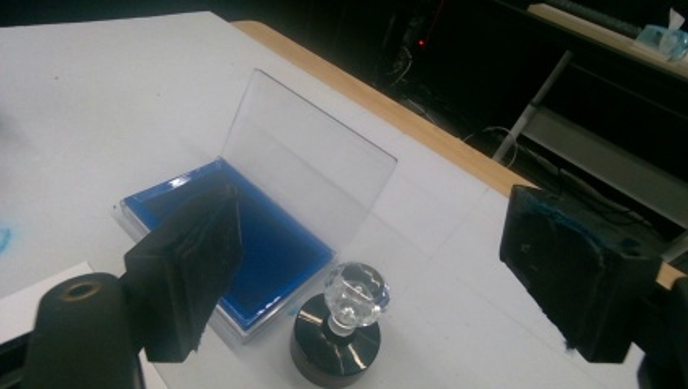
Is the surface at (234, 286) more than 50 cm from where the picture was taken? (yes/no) No
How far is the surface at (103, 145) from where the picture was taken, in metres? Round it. Roughly 0.30 m from the viewpoint.
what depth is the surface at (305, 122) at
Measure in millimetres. The camera is 266 mm from the surface at (305, 122).
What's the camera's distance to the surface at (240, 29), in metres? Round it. It's about 0.59 m away.
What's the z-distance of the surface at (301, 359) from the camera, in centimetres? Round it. Its depth is about 20 cm.
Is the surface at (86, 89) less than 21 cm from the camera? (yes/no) No
